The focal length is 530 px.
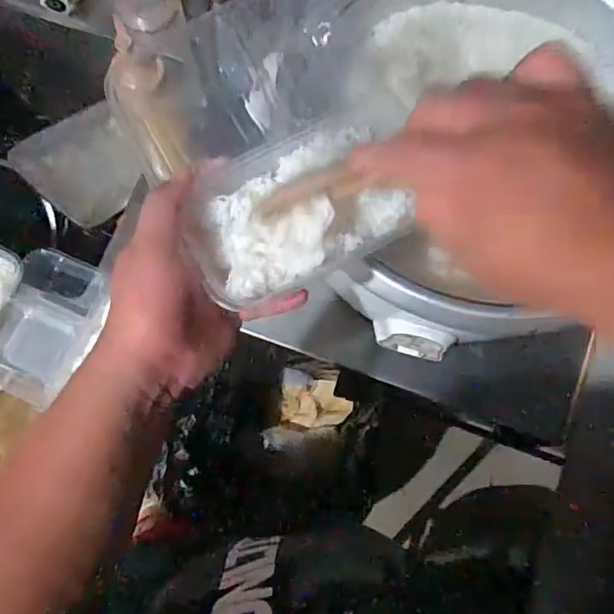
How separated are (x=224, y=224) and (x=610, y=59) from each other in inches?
18.76

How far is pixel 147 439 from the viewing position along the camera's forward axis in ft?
1.18

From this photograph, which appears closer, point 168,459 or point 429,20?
point 429,20

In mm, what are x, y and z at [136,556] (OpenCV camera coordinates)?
(-280, 409, 865)

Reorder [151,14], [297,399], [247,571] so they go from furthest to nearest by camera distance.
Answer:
[297,399] → [151,14] → [247,571]

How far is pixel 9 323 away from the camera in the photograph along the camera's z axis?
0.69m

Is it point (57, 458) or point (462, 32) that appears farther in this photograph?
point (462, 32)

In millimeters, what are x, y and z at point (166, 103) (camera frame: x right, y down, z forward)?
(-150, -217, 562)

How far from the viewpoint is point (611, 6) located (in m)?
0.54

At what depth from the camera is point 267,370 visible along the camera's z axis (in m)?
1.22

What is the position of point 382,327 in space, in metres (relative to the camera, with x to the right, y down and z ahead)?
(0.088, 0.024, 0.614)

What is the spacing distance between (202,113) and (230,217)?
0.40 meters

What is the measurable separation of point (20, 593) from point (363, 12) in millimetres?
645

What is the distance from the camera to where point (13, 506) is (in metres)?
0.32

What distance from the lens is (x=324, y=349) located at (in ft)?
2.37

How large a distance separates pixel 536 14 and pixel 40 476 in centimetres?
65.5

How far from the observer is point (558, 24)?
1.904ft

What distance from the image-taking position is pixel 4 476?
32.4 cm

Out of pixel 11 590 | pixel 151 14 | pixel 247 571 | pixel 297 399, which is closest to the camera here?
pixel 11 590

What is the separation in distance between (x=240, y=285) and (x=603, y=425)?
1.451 ft

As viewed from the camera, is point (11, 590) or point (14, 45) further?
point (14, 45)

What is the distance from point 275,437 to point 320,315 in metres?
0.50

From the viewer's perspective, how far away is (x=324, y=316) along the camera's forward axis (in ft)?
2.35
